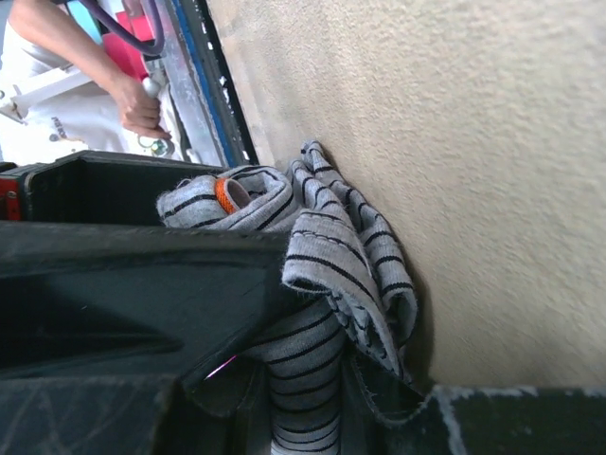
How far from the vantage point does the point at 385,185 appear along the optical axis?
0.08 m

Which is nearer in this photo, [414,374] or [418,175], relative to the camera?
[418,175]

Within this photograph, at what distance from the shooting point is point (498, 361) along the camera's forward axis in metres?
0.07

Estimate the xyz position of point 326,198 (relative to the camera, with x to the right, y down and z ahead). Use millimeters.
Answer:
(6, -7, 99)

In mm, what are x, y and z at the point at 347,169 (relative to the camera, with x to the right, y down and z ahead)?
(11, -14, 103)

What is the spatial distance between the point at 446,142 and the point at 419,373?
0.220 feet

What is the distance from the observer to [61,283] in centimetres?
8.0

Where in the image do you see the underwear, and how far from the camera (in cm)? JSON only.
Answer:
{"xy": [342, 256], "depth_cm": 8.3}

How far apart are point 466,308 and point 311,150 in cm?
6.2

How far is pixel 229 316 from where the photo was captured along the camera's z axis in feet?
0.29

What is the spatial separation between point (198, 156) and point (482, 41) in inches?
25.08

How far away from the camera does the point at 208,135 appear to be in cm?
35.2

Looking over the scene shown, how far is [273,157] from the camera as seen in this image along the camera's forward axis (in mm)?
182

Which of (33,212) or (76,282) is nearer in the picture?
(76,282)

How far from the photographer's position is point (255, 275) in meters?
0.09

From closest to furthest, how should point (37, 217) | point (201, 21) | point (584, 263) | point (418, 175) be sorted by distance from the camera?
point (584, 263) < point (418, 175) < point (37, 217) < point (201, 21)

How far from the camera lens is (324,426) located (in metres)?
0.11

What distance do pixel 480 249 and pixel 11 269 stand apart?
8.0 cm
